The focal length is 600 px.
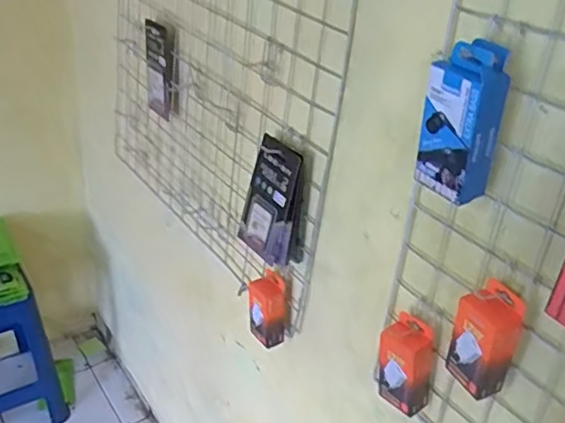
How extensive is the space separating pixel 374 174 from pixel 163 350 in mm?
1106

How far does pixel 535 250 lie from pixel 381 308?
0.256 meters

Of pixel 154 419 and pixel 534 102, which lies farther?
pixel 154 419

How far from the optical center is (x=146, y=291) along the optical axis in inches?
66.47

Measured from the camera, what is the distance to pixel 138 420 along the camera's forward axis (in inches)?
68.89

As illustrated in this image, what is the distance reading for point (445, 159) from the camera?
607 mm

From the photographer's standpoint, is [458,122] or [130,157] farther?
[130,157]

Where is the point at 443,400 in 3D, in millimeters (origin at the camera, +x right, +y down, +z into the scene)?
(205, 240, 770)

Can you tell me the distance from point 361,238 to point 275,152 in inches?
7.22

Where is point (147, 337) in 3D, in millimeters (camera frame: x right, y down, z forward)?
(-390, 364, 1745)

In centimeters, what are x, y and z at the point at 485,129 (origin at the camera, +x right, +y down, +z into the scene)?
(19.4, -7.9, 57.9)

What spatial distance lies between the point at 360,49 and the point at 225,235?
19.30 inches

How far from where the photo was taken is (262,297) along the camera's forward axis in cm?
99.9

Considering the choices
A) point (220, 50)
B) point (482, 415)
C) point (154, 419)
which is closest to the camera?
point (482, 415)

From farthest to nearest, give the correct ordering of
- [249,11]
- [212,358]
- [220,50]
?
[212,358] > [220,50] > [249,11]

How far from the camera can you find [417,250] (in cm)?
74.3

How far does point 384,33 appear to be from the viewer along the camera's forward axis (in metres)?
0.708

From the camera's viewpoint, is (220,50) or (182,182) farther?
(182,182)

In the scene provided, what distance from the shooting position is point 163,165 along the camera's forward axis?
1.248 m

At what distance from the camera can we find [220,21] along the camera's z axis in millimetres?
961

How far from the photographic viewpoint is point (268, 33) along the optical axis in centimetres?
86.6

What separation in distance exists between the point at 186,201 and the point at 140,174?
23.2 cm

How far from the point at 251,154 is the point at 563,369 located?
59.3 centimetres
